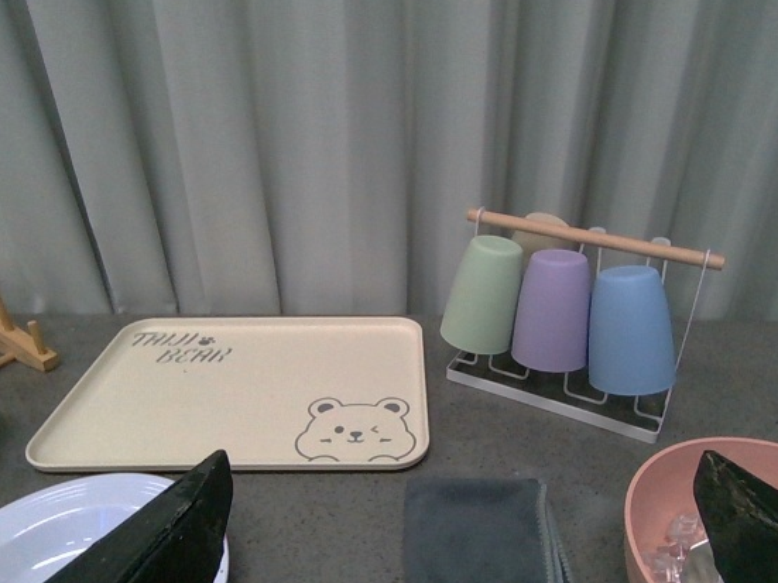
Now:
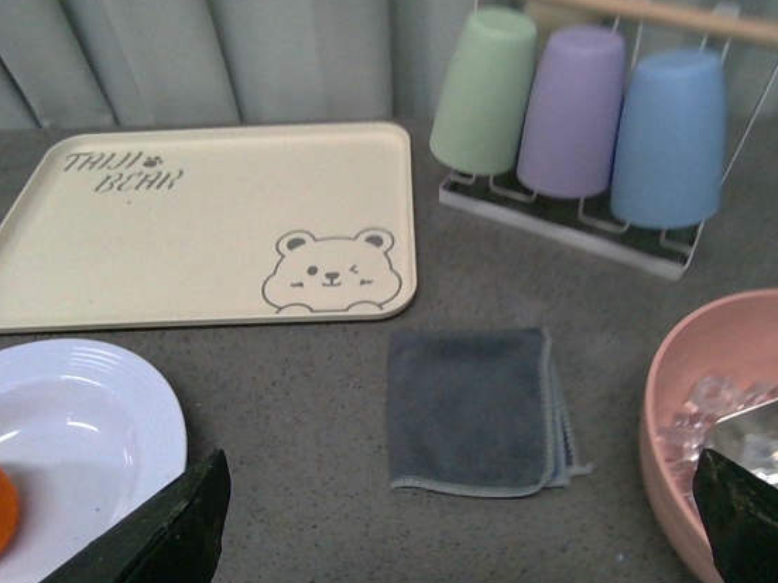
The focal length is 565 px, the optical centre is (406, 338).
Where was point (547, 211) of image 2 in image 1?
[537, 388]
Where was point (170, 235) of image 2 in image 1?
[217, 398]
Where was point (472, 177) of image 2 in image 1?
[474, 358]
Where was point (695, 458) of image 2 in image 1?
[676, 581]
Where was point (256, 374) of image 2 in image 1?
[287, 513]
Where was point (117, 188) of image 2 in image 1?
[175, 360]
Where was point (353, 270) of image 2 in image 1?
[374, 430]
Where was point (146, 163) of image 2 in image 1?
[200, 341]
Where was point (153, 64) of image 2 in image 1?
[219, 267]
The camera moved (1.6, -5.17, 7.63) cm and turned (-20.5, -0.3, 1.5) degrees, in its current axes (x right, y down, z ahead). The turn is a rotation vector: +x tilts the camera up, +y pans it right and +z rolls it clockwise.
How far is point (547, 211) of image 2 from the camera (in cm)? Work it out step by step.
In image 1: (537, 388)
Lens distortion: small
Corrected for the turn = (537, 388) rotated by (20.5, 0.3, -1.5) degrees = (543, 178)
Parallax in y = 178 − 211 = -33 px
Pixels from centre = 178 − 338 = -160 px
Depth = (focal length × move down − pixels from centre × move ahead) ÷ parallax = (565 × (-5.17) − (-160) × 7.63) ÷ (-33) = (-2921.05 − (-1220.8)) ÷ (-33) = -1700.25 ÷ (-33) = 51.5 cm
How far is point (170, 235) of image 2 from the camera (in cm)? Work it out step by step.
In image 1: (217, 398)
Lens distortion: small
Corrected for the turn = (217, 398) rotated by (20.5, 0.3, -1.5) degrees = (215, 198)
Parallax in x = 215 − 170 = 45 px
Pixels from centre = 215 − 406 = -191 px
Depth = (focal length × move right − pixels from centre × move ahead) ÷ parallax = (565 × 1.6 − (-191) × 7.63) ÷ 45 = (904 − (-1457.33)) ÷ 45 = 2361.33 ÷ 45 = 52.5 cm
